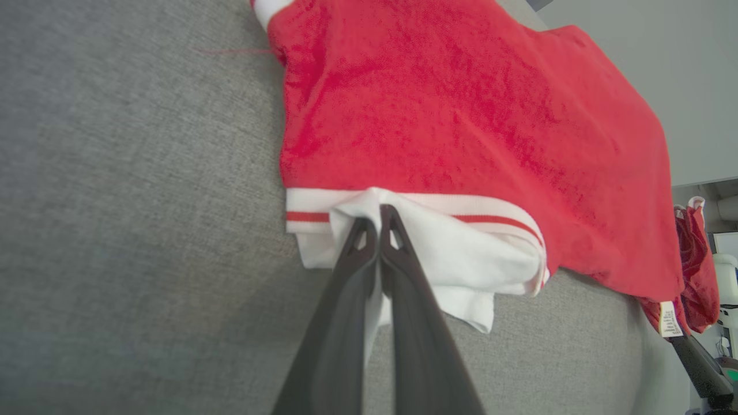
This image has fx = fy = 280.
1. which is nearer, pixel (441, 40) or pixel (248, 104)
Pixel (248, 104).
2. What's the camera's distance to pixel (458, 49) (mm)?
140 millimeters.
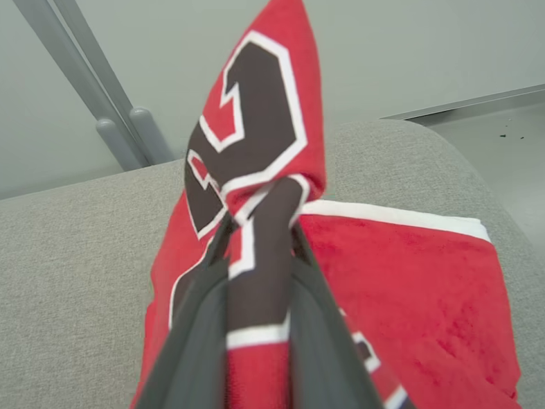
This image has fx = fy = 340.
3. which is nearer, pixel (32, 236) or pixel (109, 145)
Pixel (32, 236).
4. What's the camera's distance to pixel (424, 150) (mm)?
363 millimeters.
